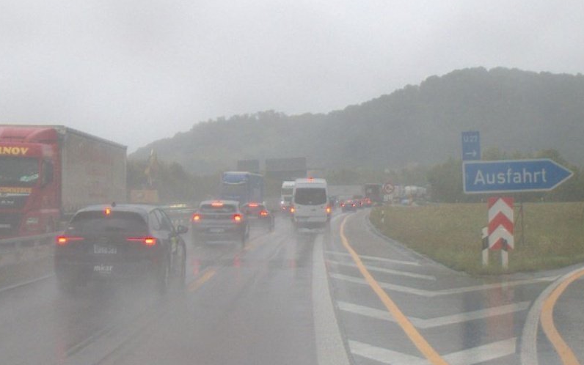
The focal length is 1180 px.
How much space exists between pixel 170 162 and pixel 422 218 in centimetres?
1198

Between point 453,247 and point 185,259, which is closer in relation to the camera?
point 185,259

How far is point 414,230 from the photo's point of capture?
28659mm

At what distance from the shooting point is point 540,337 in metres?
28.1

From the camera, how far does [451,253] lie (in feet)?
93.7

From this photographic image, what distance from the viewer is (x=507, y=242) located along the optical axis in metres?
27.4

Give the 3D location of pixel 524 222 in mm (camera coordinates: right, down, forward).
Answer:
(5584, 923, 28332)

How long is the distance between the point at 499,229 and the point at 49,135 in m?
19.2

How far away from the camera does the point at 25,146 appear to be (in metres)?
40.8

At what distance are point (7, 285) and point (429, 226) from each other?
11.8 m

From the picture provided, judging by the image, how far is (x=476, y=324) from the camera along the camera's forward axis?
28.4 metres

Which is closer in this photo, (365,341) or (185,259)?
(185,259)

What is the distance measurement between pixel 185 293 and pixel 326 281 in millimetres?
5970

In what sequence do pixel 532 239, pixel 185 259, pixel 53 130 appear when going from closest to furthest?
pixel 185 259 < pixel 532 239 < pixel 53 130

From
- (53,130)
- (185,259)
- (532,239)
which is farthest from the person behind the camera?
(53,130)

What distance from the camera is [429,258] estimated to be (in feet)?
93.9

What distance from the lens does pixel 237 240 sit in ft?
128

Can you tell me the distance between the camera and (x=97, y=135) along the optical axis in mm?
17812

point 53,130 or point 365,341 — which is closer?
point 365,341

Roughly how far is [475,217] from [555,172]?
9025 millimetres

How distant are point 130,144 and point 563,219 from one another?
13821mm

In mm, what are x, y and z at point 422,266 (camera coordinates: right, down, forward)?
(3151, 1946, 28597)

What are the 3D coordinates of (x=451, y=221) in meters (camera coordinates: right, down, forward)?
(3.87, 0.90, 28.57)
